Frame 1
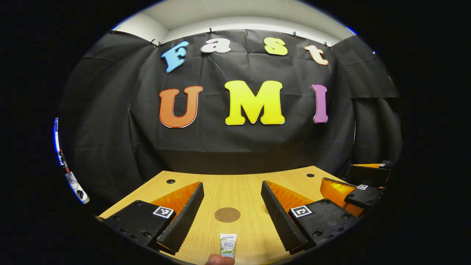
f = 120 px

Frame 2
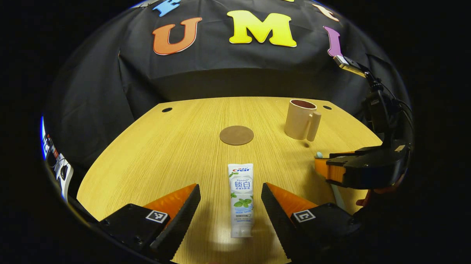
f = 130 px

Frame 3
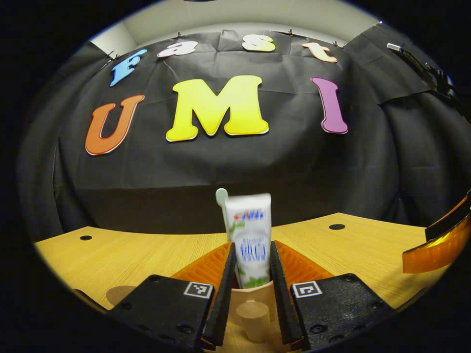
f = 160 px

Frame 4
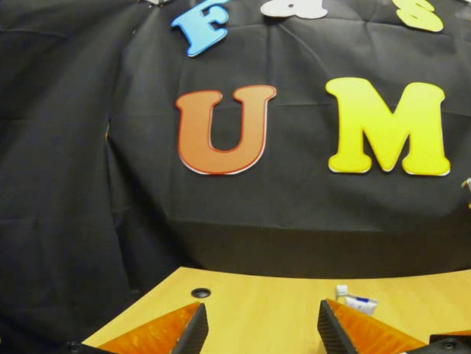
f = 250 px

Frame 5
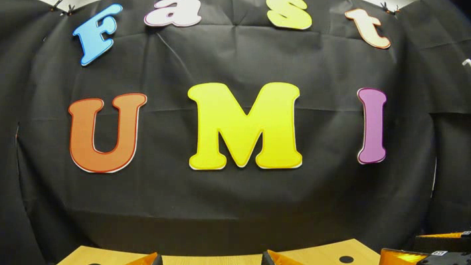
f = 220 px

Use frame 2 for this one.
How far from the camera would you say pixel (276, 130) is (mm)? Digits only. 316
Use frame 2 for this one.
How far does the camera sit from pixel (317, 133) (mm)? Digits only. 296
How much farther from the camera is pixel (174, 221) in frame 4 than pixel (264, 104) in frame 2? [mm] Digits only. 171
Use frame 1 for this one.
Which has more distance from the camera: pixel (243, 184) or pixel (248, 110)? pixel (248, 110)
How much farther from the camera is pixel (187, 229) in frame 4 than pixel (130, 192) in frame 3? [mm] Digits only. 248
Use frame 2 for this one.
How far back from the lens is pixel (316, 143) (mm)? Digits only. 259
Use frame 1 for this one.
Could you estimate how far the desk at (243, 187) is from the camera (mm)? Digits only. 469
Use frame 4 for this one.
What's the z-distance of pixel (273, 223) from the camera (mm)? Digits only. 571
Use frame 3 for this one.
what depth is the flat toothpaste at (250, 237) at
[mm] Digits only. 126
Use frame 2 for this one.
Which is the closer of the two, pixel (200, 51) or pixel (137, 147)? pixel (137, 147)
